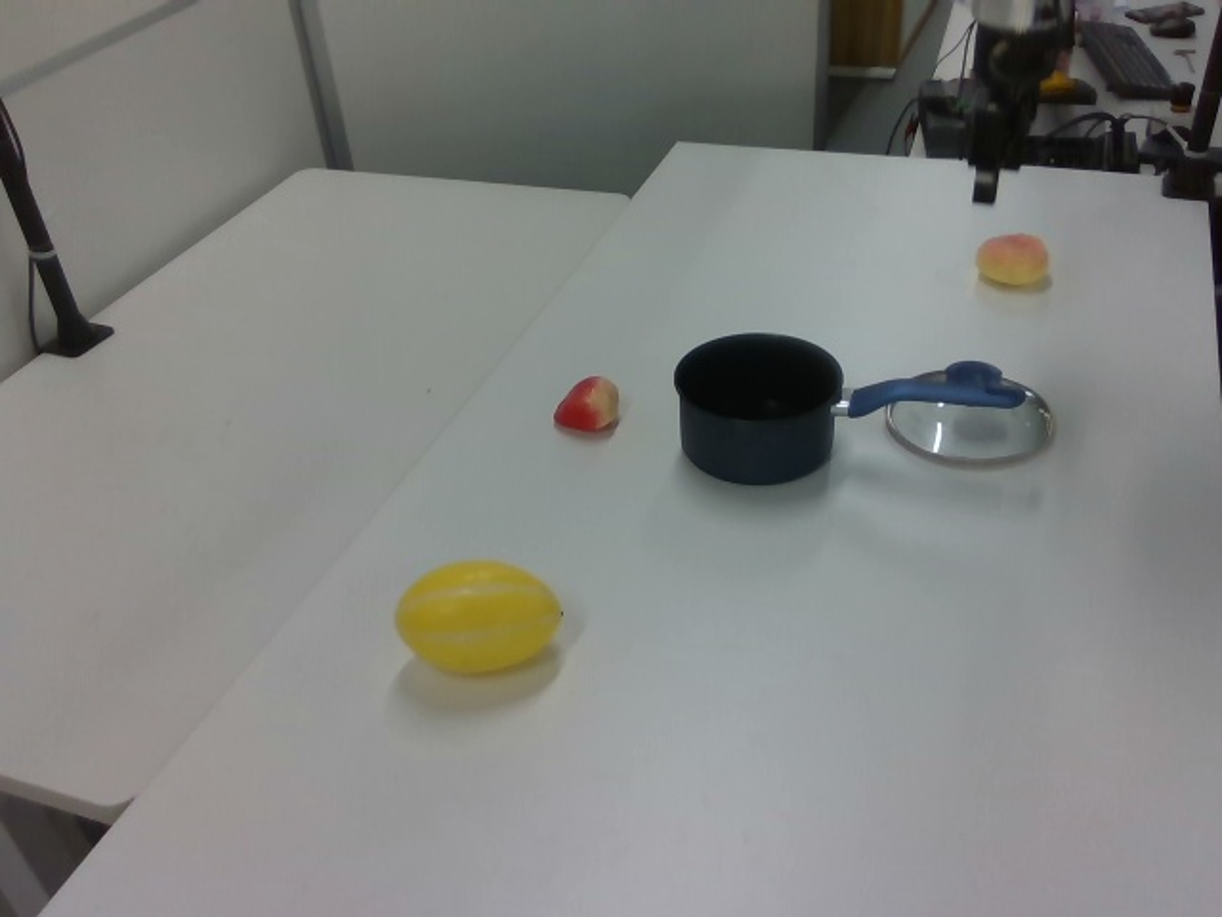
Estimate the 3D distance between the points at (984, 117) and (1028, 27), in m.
0.09
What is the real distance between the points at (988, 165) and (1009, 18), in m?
0.13
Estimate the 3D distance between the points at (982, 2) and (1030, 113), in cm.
13.8
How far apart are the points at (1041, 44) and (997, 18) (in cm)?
4.9
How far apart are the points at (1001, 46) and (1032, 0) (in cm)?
5.0
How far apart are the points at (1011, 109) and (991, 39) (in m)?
0.07
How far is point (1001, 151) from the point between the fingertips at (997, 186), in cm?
7.4
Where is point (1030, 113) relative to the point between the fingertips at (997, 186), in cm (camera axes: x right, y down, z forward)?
2.1, -6.4, -3.4
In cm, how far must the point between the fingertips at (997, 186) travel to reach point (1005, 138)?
7.7
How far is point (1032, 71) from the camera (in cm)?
107.8
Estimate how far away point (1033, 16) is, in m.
1.04
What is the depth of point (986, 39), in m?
1.08
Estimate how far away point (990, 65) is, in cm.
108.9
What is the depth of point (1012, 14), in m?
1.04
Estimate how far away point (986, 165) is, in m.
1.10
